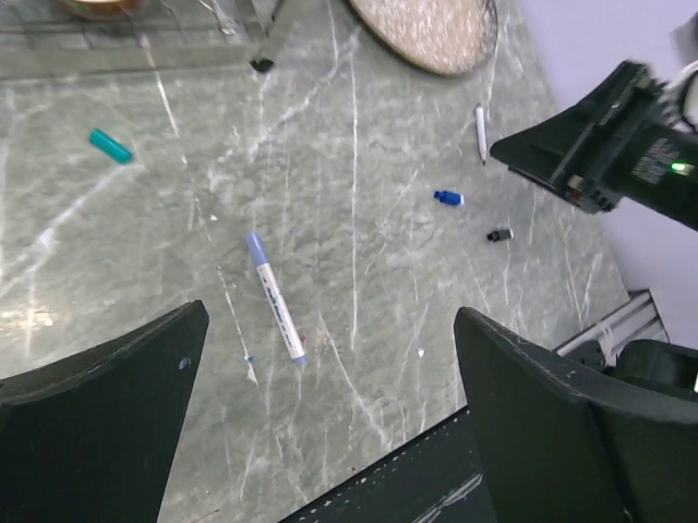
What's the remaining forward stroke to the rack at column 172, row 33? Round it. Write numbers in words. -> Thirty-two centimetres
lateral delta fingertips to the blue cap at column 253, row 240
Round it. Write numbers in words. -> Eight centimetres left
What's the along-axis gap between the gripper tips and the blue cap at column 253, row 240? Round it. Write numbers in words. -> Seventeen centimetres
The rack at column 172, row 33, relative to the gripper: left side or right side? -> Left
